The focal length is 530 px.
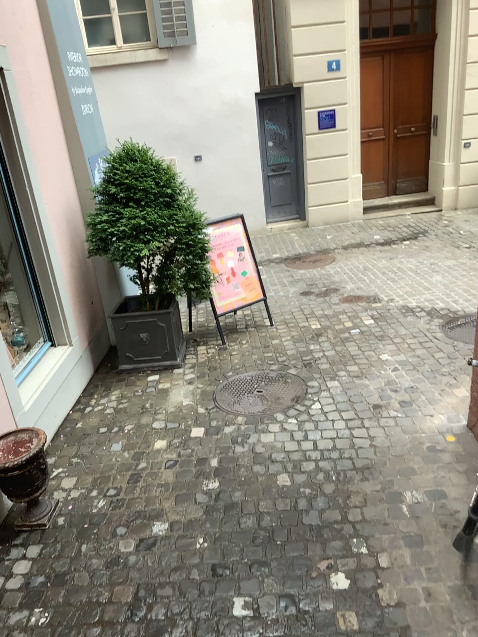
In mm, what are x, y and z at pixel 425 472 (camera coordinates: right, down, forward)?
(1051, 903, 2973)

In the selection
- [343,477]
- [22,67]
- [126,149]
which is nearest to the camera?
[343,477]

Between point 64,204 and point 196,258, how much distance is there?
1.17 metres

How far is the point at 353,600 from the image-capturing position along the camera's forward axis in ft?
7.60

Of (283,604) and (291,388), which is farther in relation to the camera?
(291,388)

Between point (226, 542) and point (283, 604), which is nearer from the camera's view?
point (283, 604)

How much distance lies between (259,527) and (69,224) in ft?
9.29

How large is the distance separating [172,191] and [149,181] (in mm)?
222

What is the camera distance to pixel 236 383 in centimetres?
420

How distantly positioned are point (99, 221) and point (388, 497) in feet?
9.81

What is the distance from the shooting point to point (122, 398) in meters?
4.17

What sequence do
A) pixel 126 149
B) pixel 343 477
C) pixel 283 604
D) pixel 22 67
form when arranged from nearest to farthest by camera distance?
1. pixel 283 604
2. pixel 343 477
3. pixel 22 67
4. pixel 126 149

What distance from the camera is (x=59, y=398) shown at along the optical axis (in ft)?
12.6

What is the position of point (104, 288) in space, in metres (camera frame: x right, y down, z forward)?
(-1.24, -0.21, 4.96)

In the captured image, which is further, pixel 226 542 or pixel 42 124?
pixel 42 124

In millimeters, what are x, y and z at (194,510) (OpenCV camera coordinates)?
(-240, 1089, 2914)

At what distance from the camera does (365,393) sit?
12.5 ft

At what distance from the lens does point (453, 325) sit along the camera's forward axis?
4.68 meters

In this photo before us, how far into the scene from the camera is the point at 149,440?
3.56m

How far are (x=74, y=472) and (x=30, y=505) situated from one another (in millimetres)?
422

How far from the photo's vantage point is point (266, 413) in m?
3.73

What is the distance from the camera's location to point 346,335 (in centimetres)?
477

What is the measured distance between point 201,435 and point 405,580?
1.58 m
